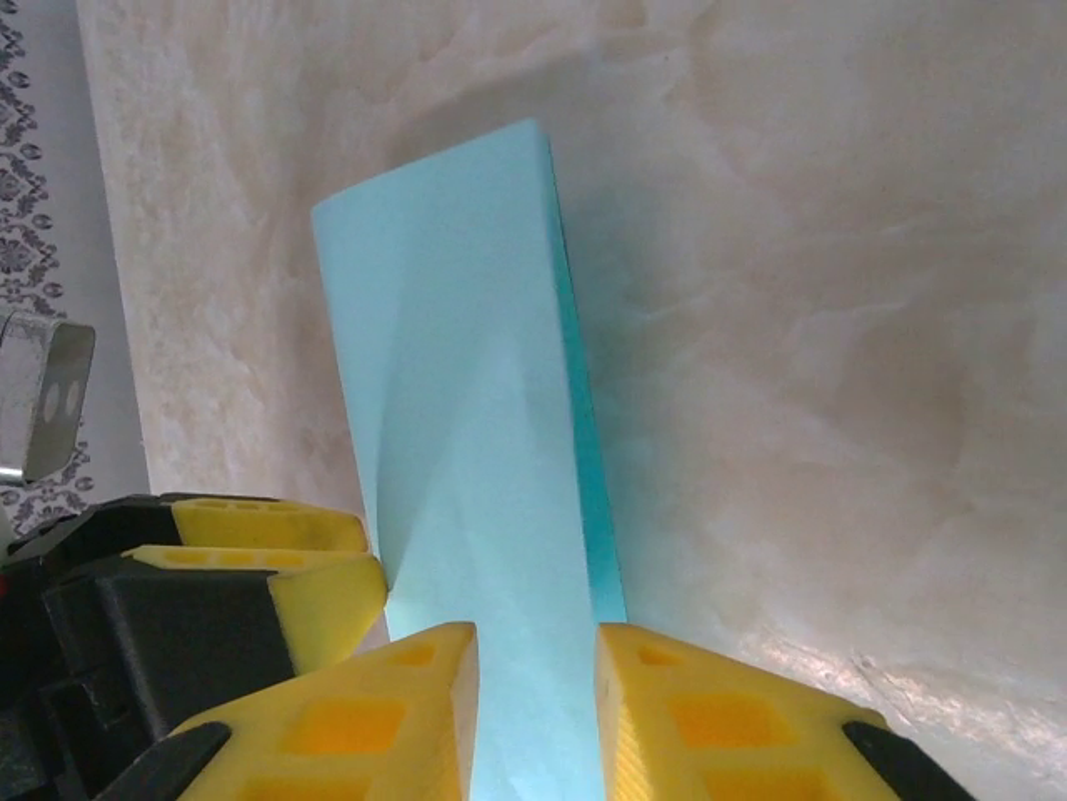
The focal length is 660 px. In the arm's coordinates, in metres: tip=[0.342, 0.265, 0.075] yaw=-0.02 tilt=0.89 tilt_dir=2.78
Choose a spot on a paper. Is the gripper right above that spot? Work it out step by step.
Paper: at (442, 257)
Where the gripper would land: (771, 542)
Error right in the picture ≈ -0.069 m
Error up in the picture ≈ 0.059 m
Picture right, in the arm's axes = (cos(yaw), sin(yaw)) = (cos(-0.02), sin(-0.02)) = (1.000, -0.020)
Picture up, in the arm's axes = (-sin(yaw), cos(yaw)) = (0.020, 1.000)
Move = error right × picture right + error up × picture up = -0.069 × (1.000, -0.020) + 0.059 × (0.020, 1.000) = (-0.068, 0.060) m
New position = tip + move = (0.342, 0.265) + (-0.068, 0.060) = (0.274, 0.325) m
Distance to move = √((-0.068)² + 0.060²) = 0.091 m
Lined up (within 0.02 m)? 0.091 ≥ 0.02, so no
